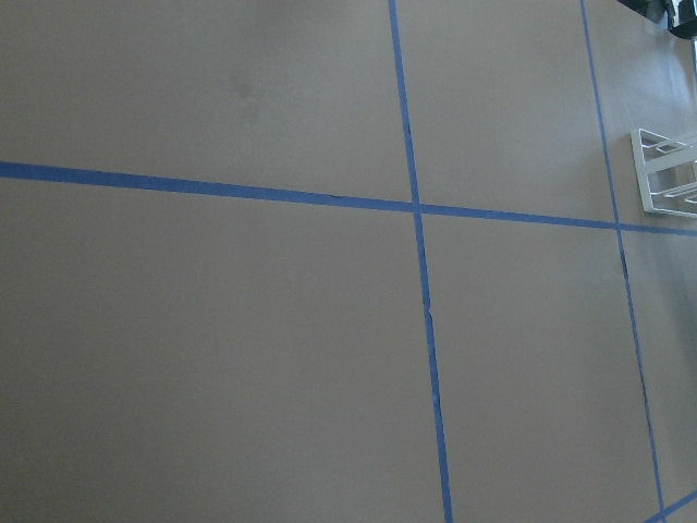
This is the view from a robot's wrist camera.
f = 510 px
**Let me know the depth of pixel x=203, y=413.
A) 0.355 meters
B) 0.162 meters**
A) 0.355 meters

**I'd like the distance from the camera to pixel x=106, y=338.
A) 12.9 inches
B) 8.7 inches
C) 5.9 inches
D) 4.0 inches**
A) 12.9 inches

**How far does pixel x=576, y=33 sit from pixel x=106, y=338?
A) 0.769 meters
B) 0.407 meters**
A) 0.769 meters

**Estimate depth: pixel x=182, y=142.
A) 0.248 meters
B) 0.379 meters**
B) 0.379 meters

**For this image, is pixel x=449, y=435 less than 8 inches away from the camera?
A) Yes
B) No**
B) No

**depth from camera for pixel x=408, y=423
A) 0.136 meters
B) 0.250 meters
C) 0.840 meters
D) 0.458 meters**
D) 0.458 meters

